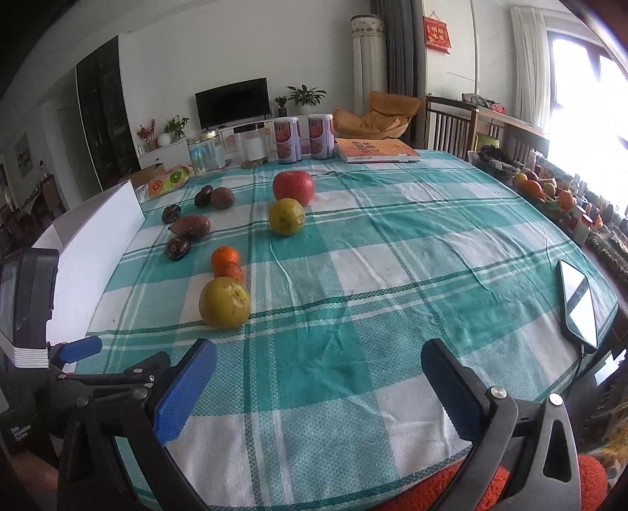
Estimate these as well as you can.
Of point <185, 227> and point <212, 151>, point <185, 227> is lower.
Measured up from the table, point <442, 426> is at 0 cm.
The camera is 18 cm above the table.
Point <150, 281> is 0 cm above the table.
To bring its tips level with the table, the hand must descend 7 cm.
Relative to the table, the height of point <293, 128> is 9 cm.
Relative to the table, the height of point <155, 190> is 2 cm.
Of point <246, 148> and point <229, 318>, point <229, 318> is lower.
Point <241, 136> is 9 cm above the table.
